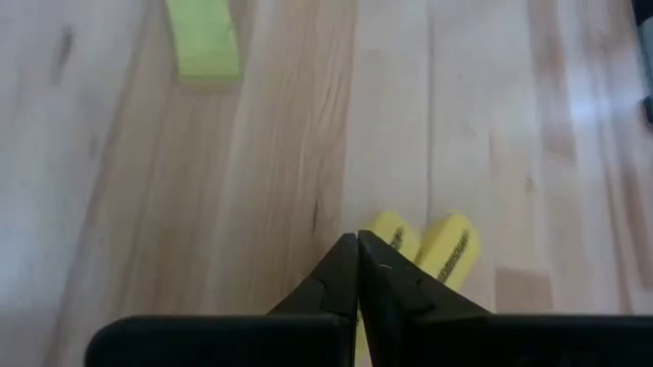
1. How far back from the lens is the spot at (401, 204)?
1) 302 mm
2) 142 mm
2
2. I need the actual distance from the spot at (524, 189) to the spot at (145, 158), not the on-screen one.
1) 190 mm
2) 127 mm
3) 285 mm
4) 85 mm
1
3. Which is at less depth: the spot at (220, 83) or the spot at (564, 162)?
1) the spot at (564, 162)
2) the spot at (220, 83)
2
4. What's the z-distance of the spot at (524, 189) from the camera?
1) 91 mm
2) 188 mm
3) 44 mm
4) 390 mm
2
